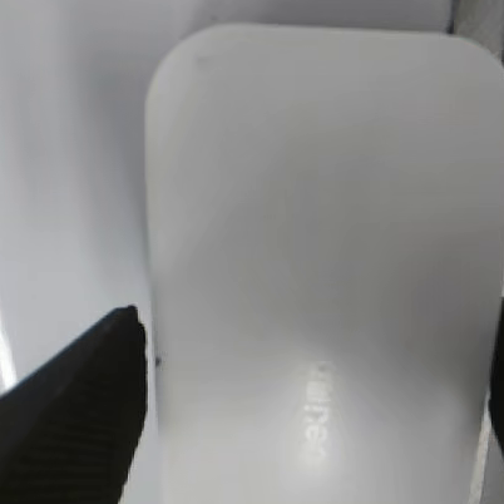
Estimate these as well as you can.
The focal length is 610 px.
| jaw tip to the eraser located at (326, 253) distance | 2.4 cm. |
